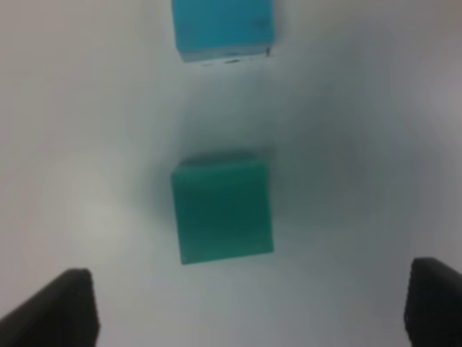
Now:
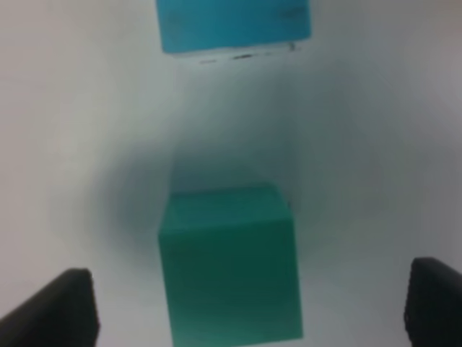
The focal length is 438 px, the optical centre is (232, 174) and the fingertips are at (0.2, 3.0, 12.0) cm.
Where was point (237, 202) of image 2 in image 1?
[228, 162]
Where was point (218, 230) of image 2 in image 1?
[213, 171]
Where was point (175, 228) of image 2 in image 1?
[182, 171]
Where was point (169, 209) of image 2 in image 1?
[180, 165]
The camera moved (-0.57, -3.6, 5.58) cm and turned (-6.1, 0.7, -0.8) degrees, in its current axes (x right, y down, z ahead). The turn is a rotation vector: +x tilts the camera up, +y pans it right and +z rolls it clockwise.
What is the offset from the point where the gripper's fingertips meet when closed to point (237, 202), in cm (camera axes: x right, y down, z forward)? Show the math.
Same point in image 1: (228, 162)
Lens distortion: small
Corrected for the turn = (228, 162) rotated by (6.1, -0.7, 0.8) degrees = (223, 115)
Disparity in y = 115 − 202 = -87 px
Pixels from centre = 115 − 174 = -59 px
Depth = (focal length × move down − pixels from centre × move ahead) / disparity = (438 × (-3.6) − (-59) × 5.58) / (-87) = (-1576.8 − (-329.22)) / (-87) = -1247.58 / (-87) = 14.3 cm
Right of the camera = (x − centre x) × depth / focal length = (237 − 232) × 14.3 / 438 = 0.2 cm
Down from the camera = (y − centre y) × depth / focal length = (202 − 174) × 14.3 / 438 = 0.9 cm
Offset = (right, down, depth) − fingertips = (0.2, 0.9, 14.3) − (0.2, 3.0, 12.0) = (0.0, -2.1, 2.3) cm
Would closing now pinch that exact spot? no
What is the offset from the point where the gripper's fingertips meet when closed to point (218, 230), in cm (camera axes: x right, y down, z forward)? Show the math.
Same point in image 1: (213, 171)
Lens distortion: small
Corrected for the turn = (213, 171) rotated by (6.1, -0.7, 0.8) degrees = (208, 124)
Disparity in y = 124 − 230 = -106 px
Pixels from centre = 124 − 174 = -50 px
Depth = (focal length × move down − pixels from centre × move ahead) / disparity = (438 × (-3.6) − (-50) × 5.58) / (-106) = (-1576.8 − (-279)) / (-106) = -1297.8 / (-106) = 12.2 cm
Right of the camera = (x − centre x) × depth / focal length = (218 − 232) × 12.2 / 438 = -0.4 cm
Down from the camera = (y − centre y) × depth / focal length = (230 − 174) × 12.2 / 438 = 1.6 cm
Offset = (right, down, depth) − fingertips = (-0.4, 1.6, 12.2) − (0.2, 3.0, 12.0) = (-0.6, -1.4, 0.2) cm
Would closing now pinch that exact spot? maybe
